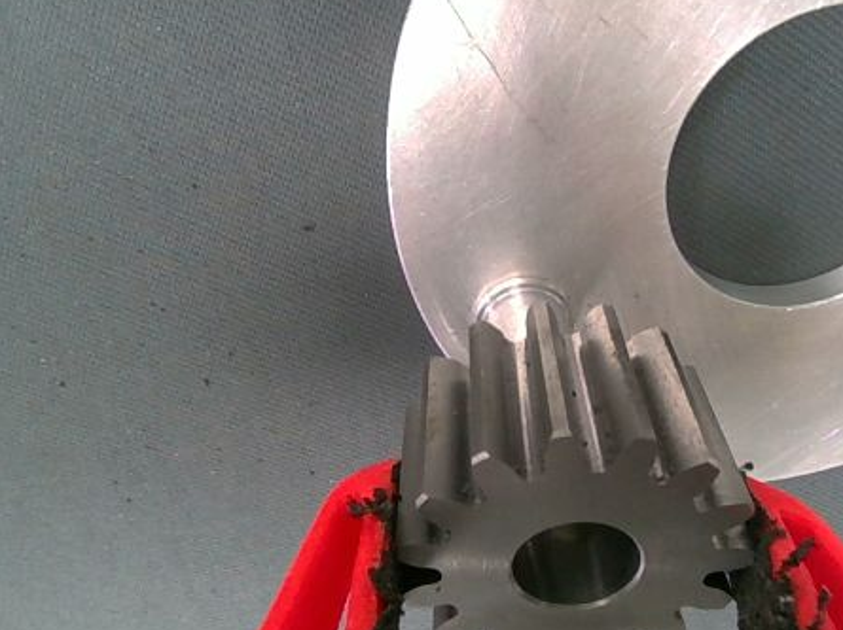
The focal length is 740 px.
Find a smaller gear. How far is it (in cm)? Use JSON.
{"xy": [565, 519], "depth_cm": 8.1}
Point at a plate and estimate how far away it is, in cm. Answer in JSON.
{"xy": [576, 101], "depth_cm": 11.1}
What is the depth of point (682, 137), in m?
0.12
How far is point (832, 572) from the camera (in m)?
0.07
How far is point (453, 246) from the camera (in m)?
0.12
